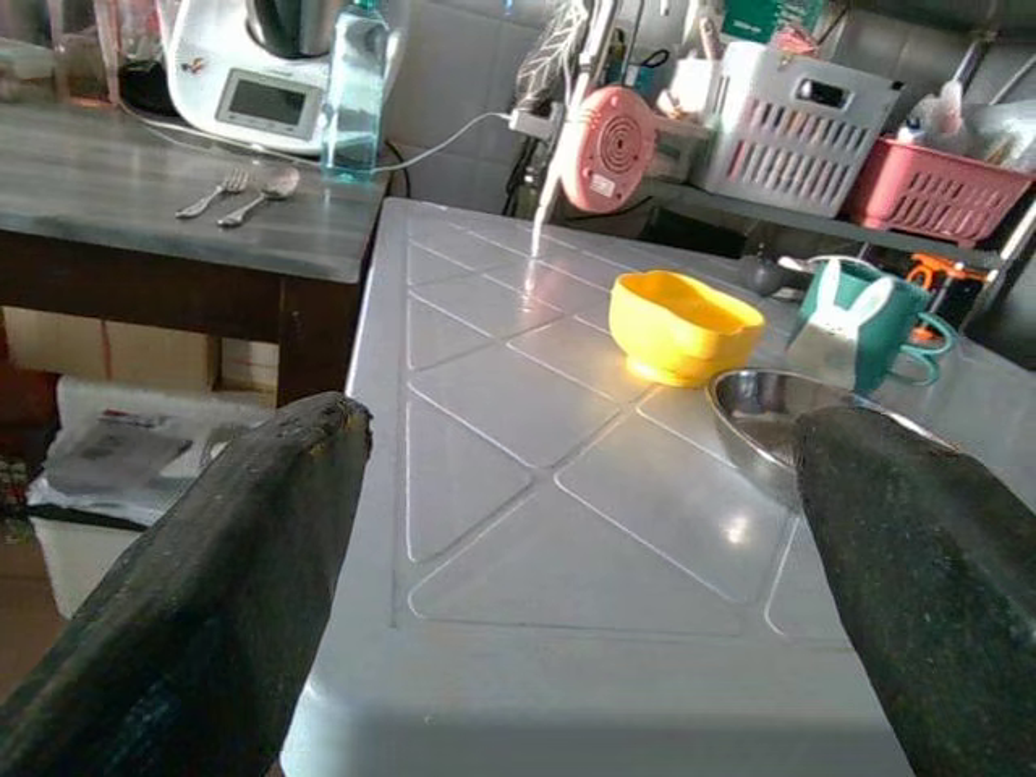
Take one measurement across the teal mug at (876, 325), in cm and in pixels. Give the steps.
Actual size: about 8.6 cm
Opposite edges: (854, 390), (894, 277)
Size in pixels = sqrt((894 - 854)^2 + (390 - 277)^2) = 120 px
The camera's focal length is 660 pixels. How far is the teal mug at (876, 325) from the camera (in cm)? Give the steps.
Distance from the camera = focal length * actual size / size in pixels = 660 * 8.6 / 120 = 47.3 cm
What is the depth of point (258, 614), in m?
0.065
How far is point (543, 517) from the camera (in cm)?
28.3
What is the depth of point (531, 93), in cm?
98.7
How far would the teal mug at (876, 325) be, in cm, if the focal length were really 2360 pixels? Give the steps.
Distance from the camera = focal length * actual size / size in pixels = 2360 * 8.6 / 120 = 169.1 cm
